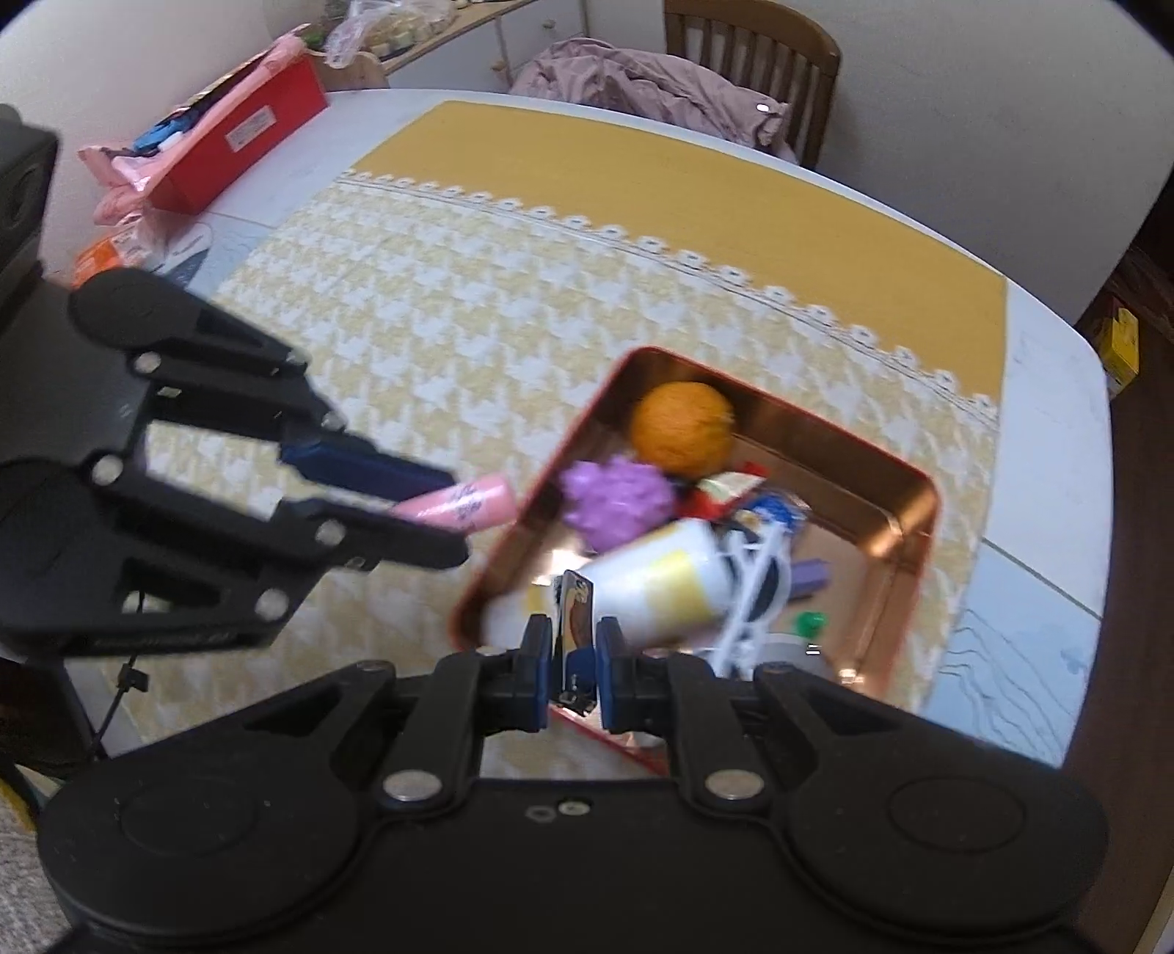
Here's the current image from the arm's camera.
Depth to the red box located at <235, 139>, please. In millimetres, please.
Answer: 535 millimetres
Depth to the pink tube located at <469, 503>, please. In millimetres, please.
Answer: 169 millimetres
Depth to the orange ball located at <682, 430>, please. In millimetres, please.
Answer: 265 millimetres
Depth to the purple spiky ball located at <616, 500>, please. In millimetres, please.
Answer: 257 millimetres
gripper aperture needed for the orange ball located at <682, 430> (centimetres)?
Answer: 5.5 centimetres
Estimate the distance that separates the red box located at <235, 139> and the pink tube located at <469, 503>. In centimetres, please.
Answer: 78.0 centimetres
